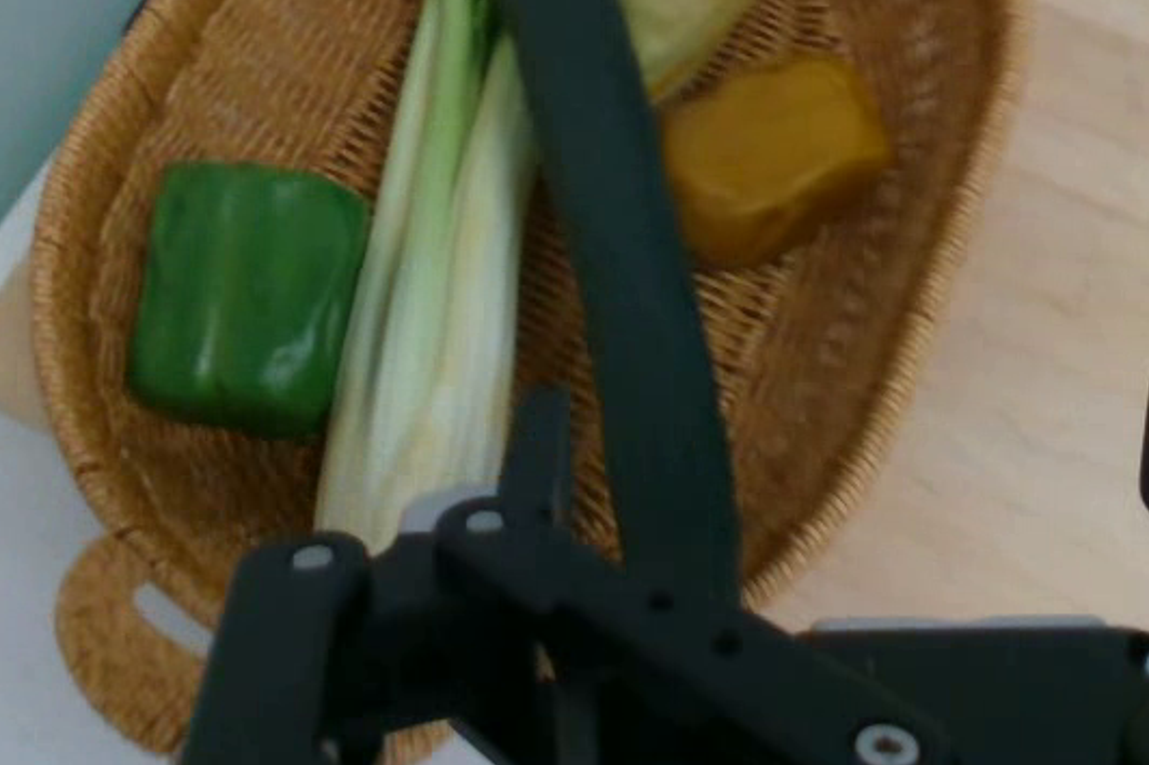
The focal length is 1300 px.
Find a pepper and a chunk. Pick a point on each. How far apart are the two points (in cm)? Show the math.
Pepper: pixel (247, 297), depth ≈ 38.8 cm
Chunk: pixel (774, 152), depth ≈ 42.5 cm
Gap across the image ≈ 16.6 cm
Depth gap = 42.5 − 38.8 = 3.7 cm
Total distance = √(gap across the image² + depth gap²) = √(16.6² + 3.7²) = 17.0 cm
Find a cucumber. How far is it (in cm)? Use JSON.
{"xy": [607, 225], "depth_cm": 36.9}
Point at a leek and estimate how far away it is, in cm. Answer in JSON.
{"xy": [435, 336], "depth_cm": 40.4}
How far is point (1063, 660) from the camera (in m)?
0.113
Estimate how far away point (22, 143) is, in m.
0.621
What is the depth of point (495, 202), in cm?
42.4
